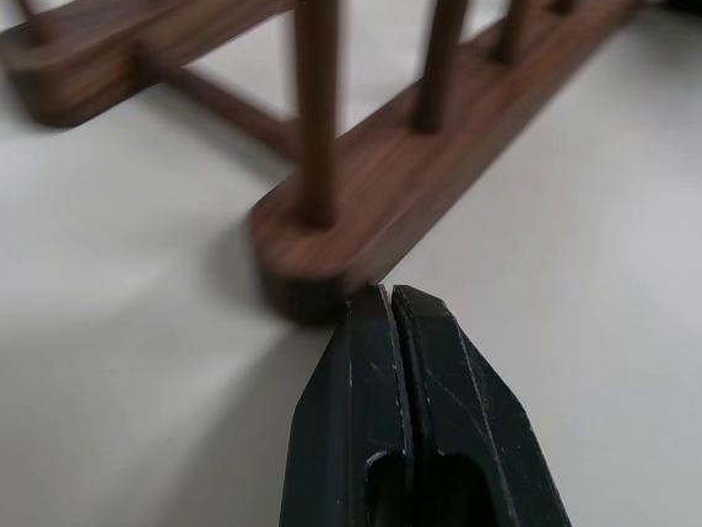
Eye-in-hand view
Tell me how far into the scene point column 160, row 62 sits, measured from the camera.
A) 71mm
B) 280mm
C) 141mm
D) 36mm
C)
Tell me how far into the scene point column 296, row 428 sits, measured from the camera.
A) 64mm
B) 103mm
A)
Tell me how far into the scene point column 217, row 327 sits, measured from the camera.
A) 213mm
B) 98mm
B)
Tell me how far into the scene point column 383, row 245 sits, measured from the camera.
A) 53mm
B) 97mm
C) 179mm
B)
